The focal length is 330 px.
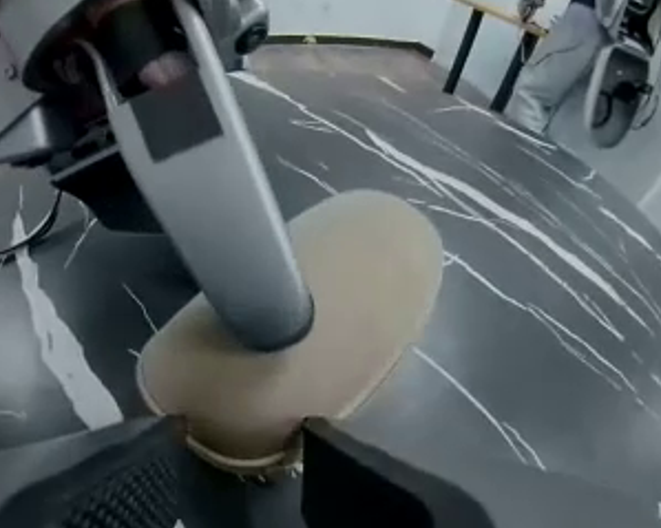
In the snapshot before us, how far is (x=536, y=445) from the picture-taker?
166 millimetres

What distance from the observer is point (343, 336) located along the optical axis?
10.8cm

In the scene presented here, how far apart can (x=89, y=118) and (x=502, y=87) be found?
2296 millimetres

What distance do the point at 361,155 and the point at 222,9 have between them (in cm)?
20.7

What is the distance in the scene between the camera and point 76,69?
0.288ft

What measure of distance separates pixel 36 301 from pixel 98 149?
10.1 cm

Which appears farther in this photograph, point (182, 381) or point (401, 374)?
point (401, 374)

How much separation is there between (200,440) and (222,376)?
0.024 metres

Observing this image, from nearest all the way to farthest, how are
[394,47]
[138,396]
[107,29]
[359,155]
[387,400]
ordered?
[107,29] < [138,396] < [387,400] < [359,155] < [394,47]

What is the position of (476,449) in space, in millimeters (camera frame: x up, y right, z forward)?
(-93, 78, 158)

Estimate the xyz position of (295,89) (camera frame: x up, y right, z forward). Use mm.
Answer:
(212, -36, 378)

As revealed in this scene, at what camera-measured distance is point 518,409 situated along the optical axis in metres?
0.177

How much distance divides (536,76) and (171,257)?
192.9 cm

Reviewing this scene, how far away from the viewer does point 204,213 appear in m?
0.094

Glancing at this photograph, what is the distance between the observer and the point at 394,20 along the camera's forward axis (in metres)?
2.724

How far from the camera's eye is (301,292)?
0.355 feet

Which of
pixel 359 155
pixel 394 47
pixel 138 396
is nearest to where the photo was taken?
pixel 138 396

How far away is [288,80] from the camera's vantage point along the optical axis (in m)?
0.393

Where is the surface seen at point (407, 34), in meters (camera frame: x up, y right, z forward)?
(2.155, 0.826, 2.870)

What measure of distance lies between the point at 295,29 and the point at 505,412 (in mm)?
3168

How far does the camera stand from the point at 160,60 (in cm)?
9.2

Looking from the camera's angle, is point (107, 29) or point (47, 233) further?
point (47, 233)

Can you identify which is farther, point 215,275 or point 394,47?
point 394,47
